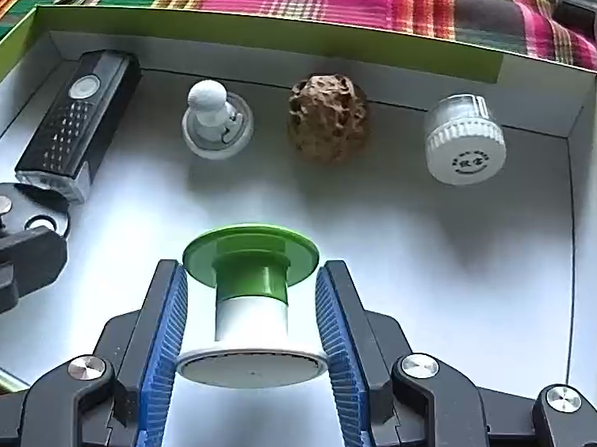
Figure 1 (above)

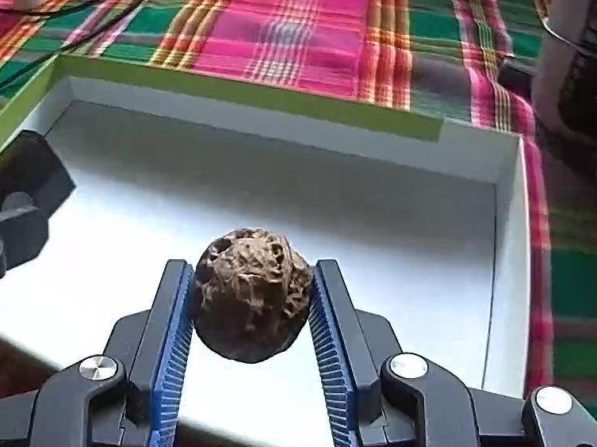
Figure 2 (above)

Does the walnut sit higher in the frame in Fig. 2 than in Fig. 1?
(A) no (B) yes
A
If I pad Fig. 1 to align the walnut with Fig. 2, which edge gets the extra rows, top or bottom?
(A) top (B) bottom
A
